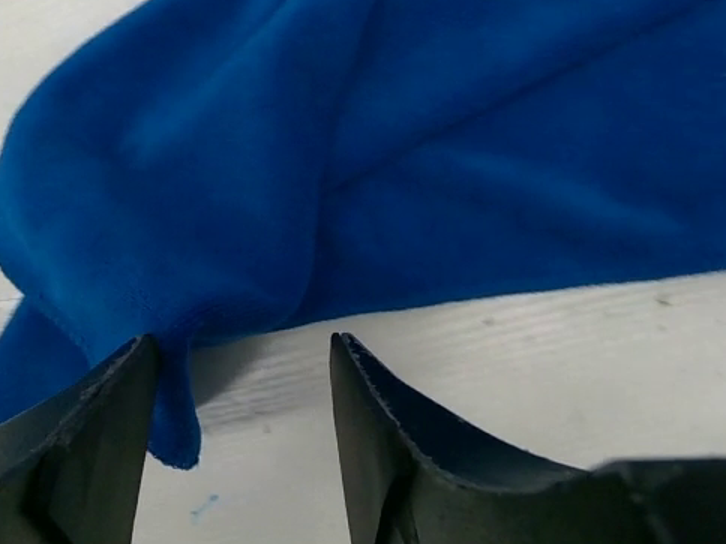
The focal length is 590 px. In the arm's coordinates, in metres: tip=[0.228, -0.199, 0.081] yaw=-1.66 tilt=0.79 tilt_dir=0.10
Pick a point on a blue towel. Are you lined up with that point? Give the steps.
Blue towel: at (425, 92)
Going straight down, the gripper lands at: (264, 321)
Error right in the picture ≈ 0.047 m
Error up in the picture ≈ 0.071 m
Picture right, in the arm's axes = (cos(yaw), sin(yaw)) = (cos(-1.66), sin(-1.66)) = (-0.089, -0.996)
Picture up, in the arm's axes = (-sin(yaw), cos(yaw)) = (0.996, -0.089)
Move = error right * picture right + error up * picture up = 0.047 * (-0.089, -0.996) + 0.071 * (0.996, -0.089) = (0.067, -0.053) m
Goal = tip + move = (0.228, -0.199) + (0.067, -0.053) = (0.295, -0.252) m
Length of the move = sqrt(0.067^2 + (-0.053)^2) = 0.085 m
Lined up (within 0.02 m)? 0.085 >= 0.02, so no
